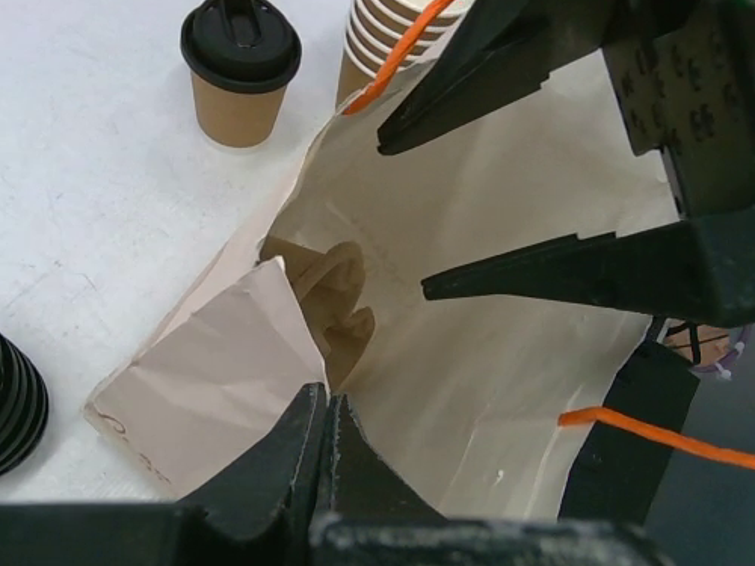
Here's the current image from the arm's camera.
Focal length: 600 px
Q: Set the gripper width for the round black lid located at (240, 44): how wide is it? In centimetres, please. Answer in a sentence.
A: For the round black lid located at (240, 44), the width is 8.1 centimetres.
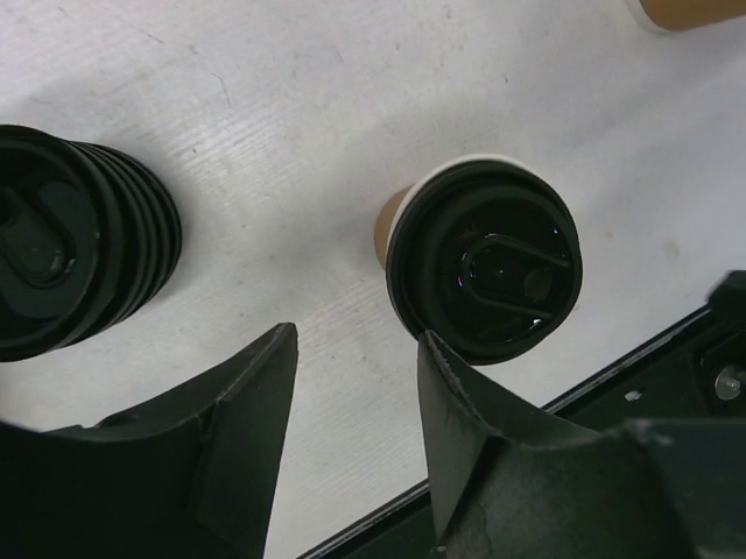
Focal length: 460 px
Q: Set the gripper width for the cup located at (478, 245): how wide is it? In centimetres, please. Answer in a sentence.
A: For the cup located at (478, 245), the width is 8.3 centimetres.
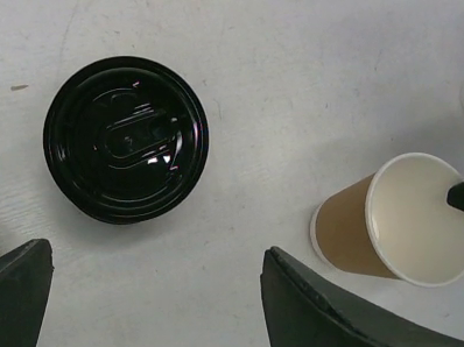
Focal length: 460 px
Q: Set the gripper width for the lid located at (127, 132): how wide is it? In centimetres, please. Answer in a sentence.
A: For the lid located at (127, 132), the width is 8.8 centimetres.
